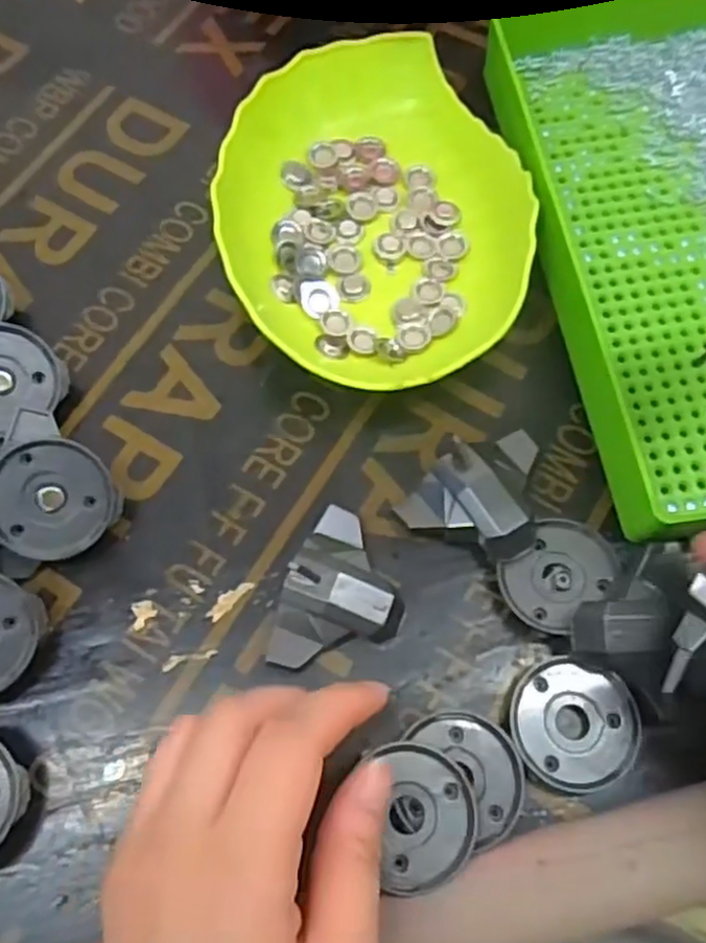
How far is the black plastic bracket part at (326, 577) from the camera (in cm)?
25.9
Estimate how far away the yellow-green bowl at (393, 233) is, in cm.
31.0
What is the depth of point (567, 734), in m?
0.242
